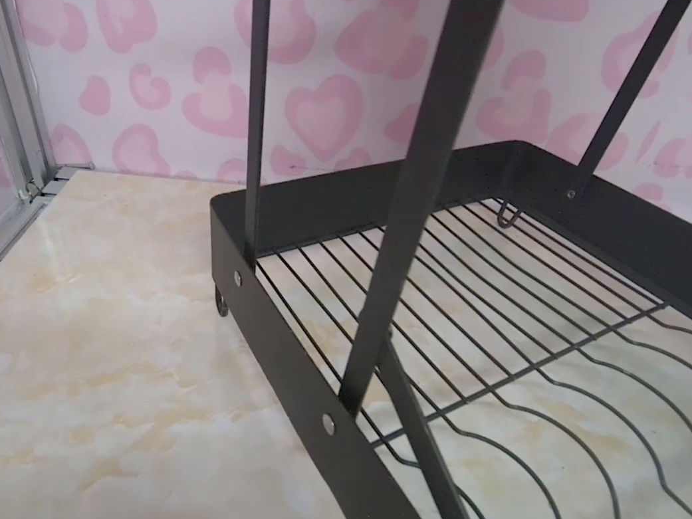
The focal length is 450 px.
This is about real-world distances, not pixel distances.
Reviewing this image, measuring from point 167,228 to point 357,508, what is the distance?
26.9 centimetres

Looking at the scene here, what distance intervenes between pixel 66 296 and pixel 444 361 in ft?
0.826

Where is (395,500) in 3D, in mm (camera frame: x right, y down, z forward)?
(15, 73, 141)

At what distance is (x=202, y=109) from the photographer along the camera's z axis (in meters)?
0.430

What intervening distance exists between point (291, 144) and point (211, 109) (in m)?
0.083

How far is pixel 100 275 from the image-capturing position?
0.300 m

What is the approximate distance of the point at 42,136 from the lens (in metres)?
0.421

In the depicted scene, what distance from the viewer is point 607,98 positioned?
0.461 metres

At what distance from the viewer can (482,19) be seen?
9.2 cm

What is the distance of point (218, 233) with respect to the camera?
25.0cm

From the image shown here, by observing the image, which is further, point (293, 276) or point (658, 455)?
point (293, 276)

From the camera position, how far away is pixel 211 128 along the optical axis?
440 millimetres

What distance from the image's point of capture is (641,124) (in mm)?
476

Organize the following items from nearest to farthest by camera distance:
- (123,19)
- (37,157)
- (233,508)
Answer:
(233,508) → (123,19) → (37,157)

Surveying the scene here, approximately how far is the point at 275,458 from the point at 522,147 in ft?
1.031

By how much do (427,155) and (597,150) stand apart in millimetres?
298

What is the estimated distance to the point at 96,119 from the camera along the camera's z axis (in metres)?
0.426

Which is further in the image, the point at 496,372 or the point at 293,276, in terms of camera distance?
the point at 293,276

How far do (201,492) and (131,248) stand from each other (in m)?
0.201

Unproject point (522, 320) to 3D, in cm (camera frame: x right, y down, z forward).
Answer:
(11.7, 4.0, 32.3)

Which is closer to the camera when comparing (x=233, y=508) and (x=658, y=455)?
(x=233, y=508)

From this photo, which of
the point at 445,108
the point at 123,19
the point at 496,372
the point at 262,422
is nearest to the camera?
the point at 445,108

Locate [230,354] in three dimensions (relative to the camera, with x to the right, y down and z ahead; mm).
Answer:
(-72, 55, 264)
